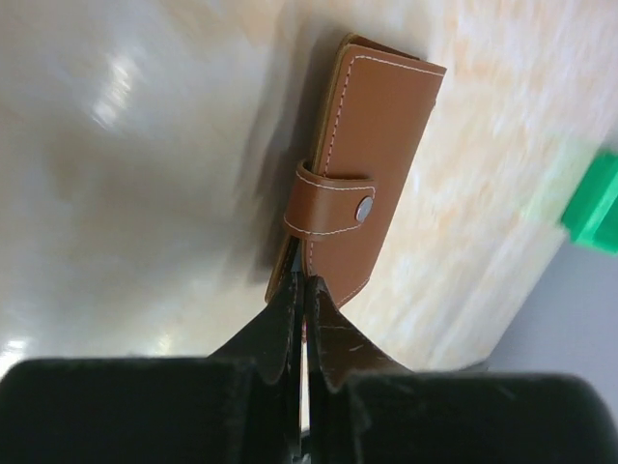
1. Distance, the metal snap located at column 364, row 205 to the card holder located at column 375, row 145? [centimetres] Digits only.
2.2
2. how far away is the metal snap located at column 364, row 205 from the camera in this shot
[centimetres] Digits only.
15.4
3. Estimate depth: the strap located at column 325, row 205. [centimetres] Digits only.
13.7
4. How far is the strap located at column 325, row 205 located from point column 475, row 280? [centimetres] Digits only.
34.0
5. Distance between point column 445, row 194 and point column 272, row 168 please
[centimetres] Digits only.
15.4
